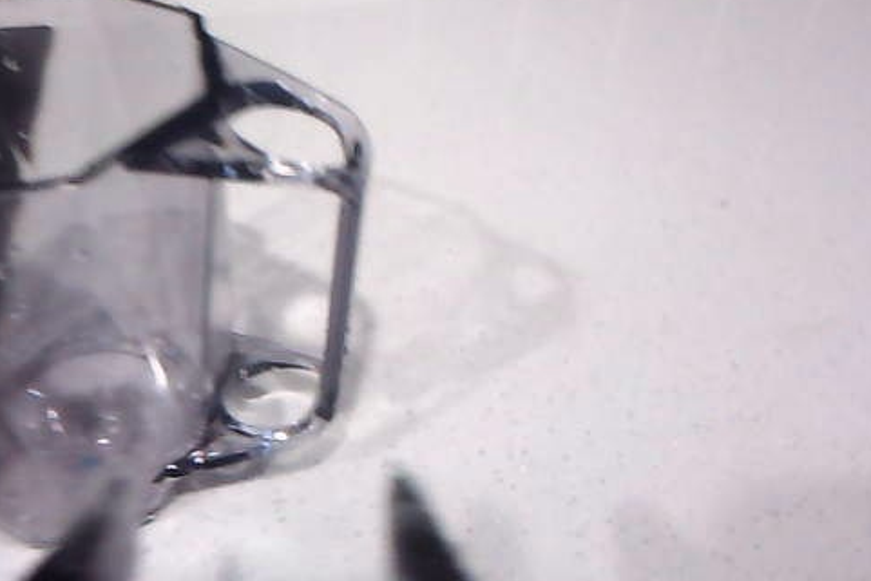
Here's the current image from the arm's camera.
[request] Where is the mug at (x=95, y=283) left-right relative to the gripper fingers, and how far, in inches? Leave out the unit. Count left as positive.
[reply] 1.3
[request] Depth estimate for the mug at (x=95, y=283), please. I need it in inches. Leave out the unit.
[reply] 5.5
